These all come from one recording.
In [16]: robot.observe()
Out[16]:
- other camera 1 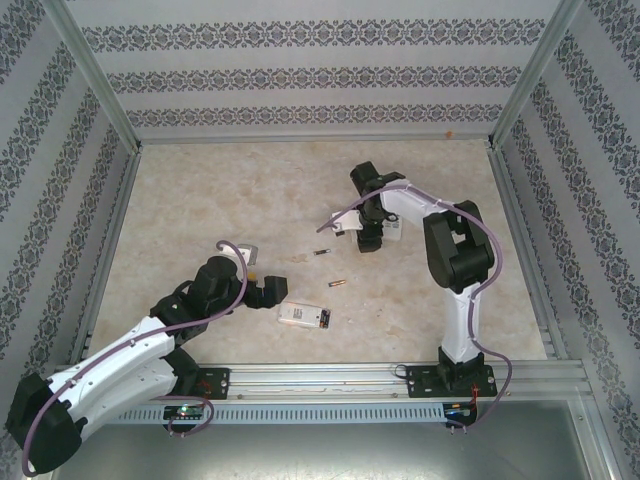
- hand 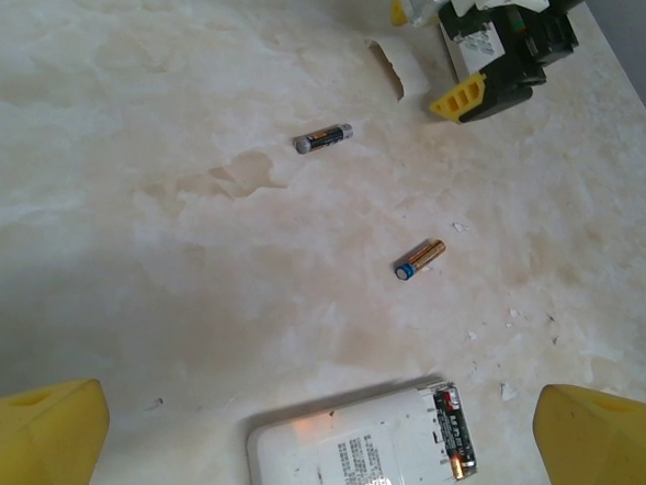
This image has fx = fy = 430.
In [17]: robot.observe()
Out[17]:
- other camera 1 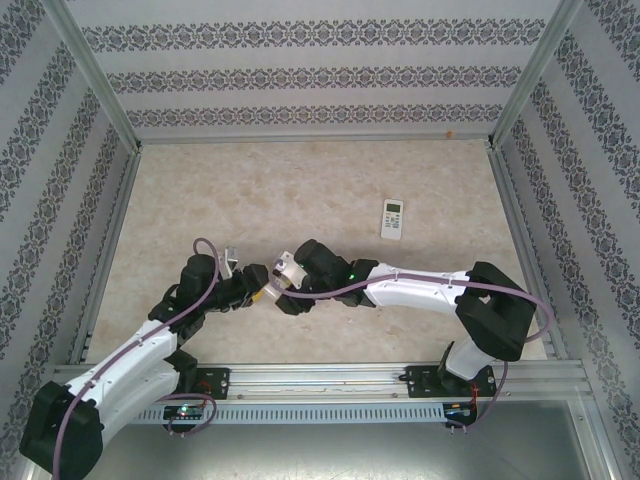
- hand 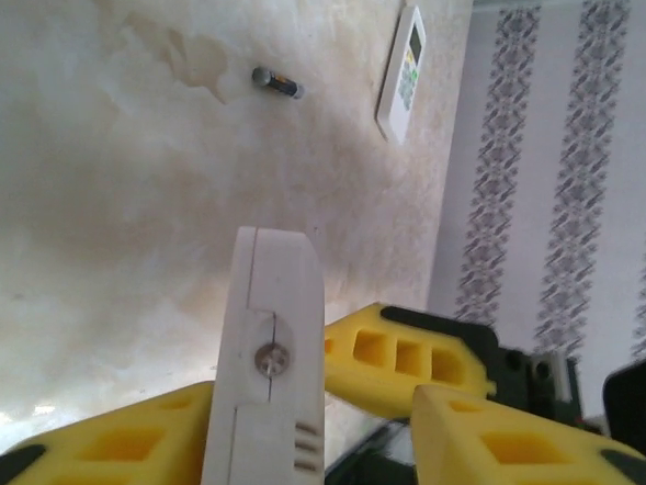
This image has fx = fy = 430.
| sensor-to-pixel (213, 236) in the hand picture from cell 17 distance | 22cm |
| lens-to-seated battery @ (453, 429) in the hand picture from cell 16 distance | 23cm |
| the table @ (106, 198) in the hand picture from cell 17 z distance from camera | 17cm |
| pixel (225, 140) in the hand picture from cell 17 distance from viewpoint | 22cm |
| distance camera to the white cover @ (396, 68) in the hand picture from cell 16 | 35cm |
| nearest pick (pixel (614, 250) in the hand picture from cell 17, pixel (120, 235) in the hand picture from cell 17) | pixel (120, 235) in the hand picture from cell 17 |
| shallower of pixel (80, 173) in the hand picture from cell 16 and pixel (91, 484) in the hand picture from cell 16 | pixel (91, 484) in the hand picture from cell 16 |
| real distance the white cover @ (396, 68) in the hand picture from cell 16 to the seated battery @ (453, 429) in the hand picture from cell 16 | 27cm |
